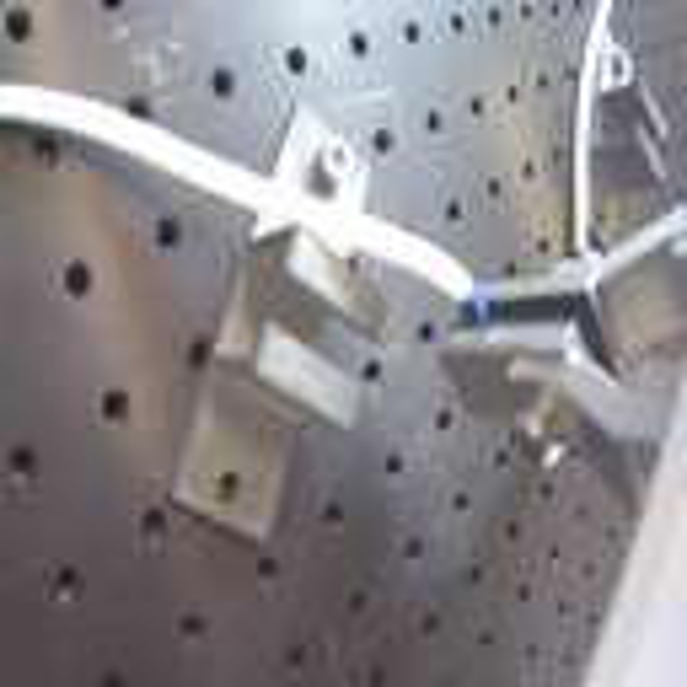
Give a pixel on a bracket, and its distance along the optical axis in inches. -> 281,335, 4.8 in
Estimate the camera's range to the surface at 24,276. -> 4.4 in
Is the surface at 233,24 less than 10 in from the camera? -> Yes
